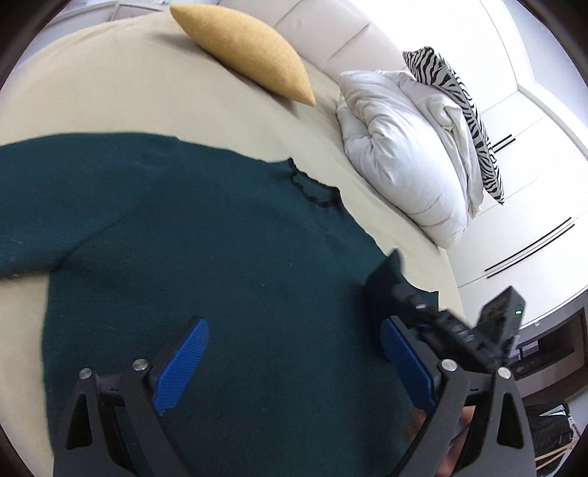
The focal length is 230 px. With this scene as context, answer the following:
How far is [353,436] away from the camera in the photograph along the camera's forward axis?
0.556 ft

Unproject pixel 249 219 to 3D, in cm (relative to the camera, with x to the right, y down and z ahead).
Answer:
(-4.5, -3.0, 21.7)

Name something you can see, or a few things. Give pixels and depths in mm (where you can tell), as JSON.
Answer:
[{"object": "bed", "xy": [92, 92]}, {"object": "yellow cushion", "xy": [246, 44]}, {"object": "green sweater", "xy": [221, 275], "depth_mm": 170}]

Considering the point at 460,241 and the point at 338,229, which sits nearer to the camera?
the point at 338,229

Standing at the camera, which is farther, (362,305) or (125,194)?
(362,305)

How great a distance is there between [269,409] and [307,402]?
1.53 inches

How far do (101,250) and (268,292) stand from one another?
0.464ft

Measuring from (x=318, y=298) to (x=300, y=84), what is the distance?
1.514 ft

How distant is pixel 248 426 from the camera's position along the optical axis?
0.122 m

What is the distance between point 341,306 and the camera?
252mm

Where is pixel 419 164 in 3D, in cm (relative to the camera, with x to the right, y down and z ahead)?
(29.8, -20.2, 45.1)

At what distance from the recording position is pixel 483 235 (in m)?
1.265

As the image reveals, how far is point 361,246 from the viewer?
0.354m

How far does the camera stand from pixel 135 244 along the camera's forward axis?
5.11 inches

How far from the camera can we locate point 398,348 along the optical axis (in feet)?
0.310

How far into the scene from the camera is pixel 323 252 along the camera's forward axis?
10.93 inches

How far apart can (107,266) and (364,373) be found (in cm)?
26.9
